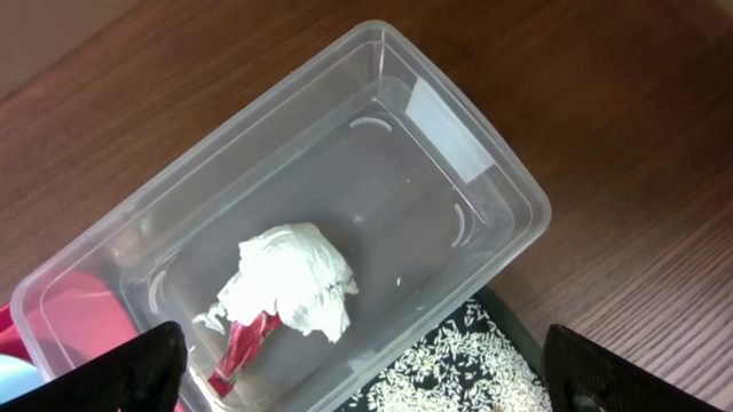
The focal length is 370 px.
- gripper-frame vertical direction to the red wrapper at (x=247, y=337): down
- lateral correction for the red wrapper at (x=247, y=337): left
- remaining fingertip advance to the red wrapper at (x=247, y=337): 0.156 m
